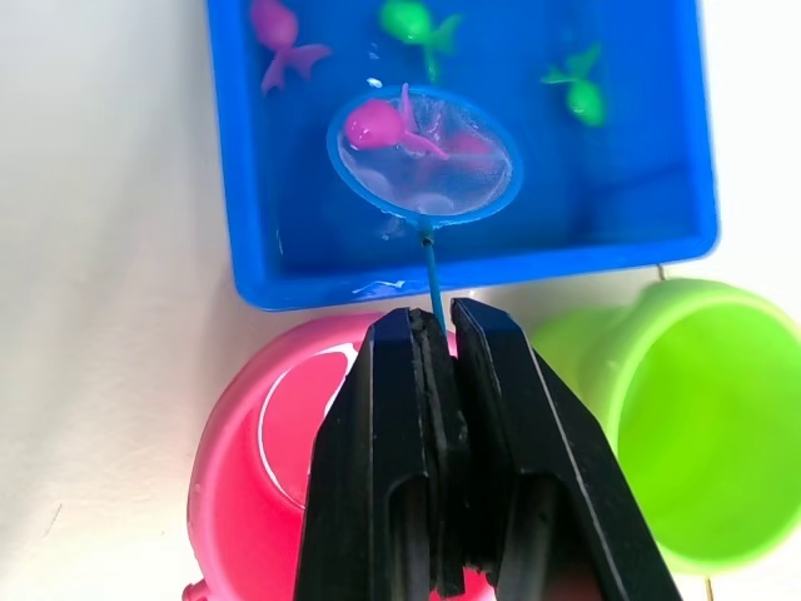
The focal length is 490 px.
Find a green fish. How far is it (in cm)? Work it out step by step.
Position in the image: (421, 26)
Opposite edges: (381, 26), (452, 51)
Size in the image = sqrt((452 - 381)^2 + (51 - 26)^2) = 75 px
Physical size ≈ 3.7 cm
Distance = focal length * physical size / size in the image = 490 * 3.7 / 75 = 24.2 cm
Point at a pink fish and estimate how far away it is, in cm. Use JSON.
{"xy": [374, 127], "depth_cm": 18.4}
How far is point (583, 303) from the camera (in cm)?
26.4
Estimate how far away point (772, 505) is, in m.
0.191
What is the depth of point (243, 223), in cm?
17.4
